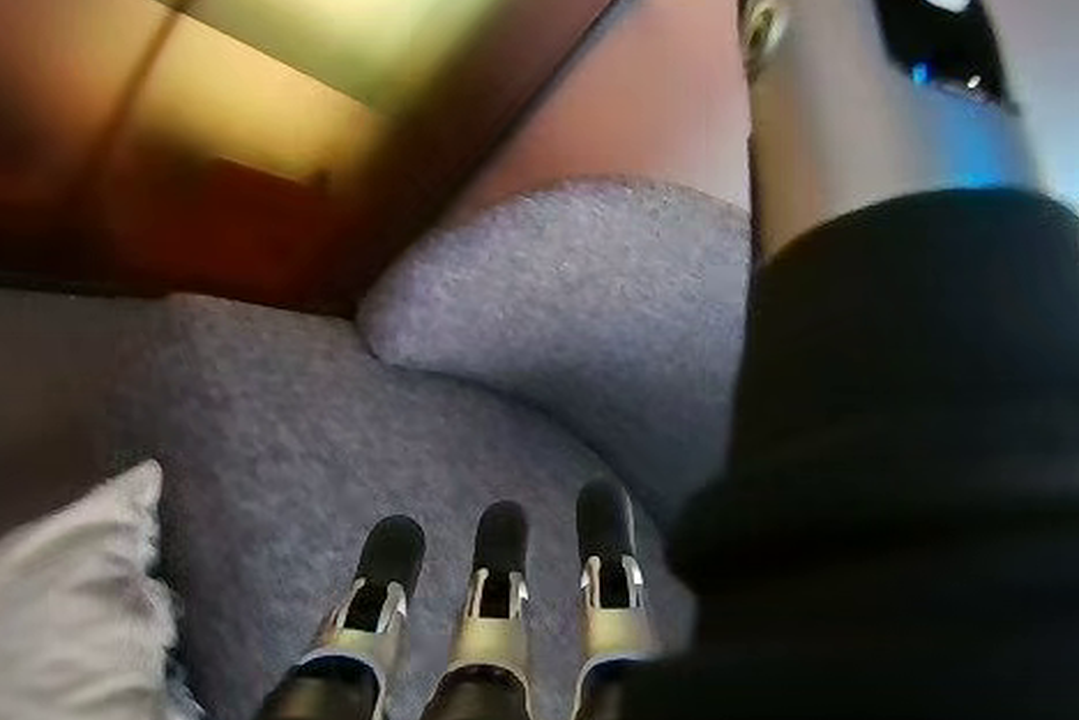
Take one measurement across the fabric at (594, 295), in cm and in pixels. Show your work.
Actual span ~ 28.0 cm
Opposite edges: (532, 401), (659, 185)
Span in the image = sqrt((659 - 532)**2 + (401 - 185)**2) = 251 px
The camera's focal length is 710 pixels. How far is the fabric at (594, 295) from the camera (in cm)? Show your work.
Depth = focal length * actual span / span in the image = 710 * 28.0 / 251 = 79.2 cm
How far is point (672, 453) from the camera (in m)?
0.87
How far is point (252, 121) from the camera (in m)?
0.93
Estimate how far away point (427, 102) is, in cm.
108.9
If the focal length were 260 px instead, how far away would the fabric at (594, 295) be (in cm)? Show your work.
Depth = focal length * actual span / span in the image = 260 * 28.0 / 251 = 29.0 cm
